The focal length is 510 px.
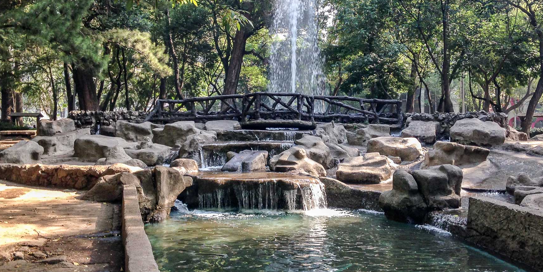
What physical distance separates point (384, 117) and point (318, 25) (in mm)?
7615

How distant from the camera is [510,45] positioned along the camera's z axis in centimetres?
1871

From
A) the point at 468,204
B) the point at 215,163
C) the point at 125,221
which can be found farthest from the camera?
the point at 215,163

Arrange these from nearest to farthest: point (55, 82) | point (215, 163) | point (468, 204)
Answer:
point (468, 204)
point (215, 163)
point (55, 82)

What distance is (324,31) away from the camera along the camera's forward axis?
2436cm

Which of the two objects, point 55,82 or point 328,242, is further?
point 55,82

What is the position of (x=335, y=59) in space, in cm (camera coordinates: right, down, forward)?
(291, -344, 2298)

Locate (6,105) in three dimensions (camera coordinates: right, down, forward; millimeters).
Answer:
(-14256, -1647, 27800)

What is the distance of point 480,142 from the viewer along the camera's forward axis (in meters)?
12.8

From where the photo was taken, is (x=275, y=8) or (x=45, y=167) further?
(x=275, y=8)

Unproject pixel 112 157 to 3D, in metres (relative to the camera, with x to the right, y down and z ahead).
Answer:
(-3.55, 0.49, 11.48)

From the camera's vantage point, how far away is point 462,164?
10787 millimetres

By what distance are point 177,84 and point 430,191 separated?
18139 millimetres

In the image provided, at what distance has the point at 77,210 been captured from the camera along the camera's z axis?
237 inches

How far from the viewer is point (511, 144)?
1219cm

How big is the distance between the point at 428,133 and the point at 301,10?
34.5 ft

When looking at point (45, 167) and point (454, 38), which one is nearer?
point (45, 167)

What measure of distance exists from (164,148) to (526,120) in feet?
45.9

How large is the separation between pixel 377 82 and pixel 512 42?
5.80m

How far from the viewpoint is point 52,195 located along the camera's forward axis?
7003 millimetres

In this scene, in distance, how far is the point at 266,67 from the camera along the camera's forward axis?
2682 cm

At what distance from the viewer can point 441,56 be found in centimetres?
2264

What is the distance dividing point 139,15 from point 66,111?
3692 centimetres
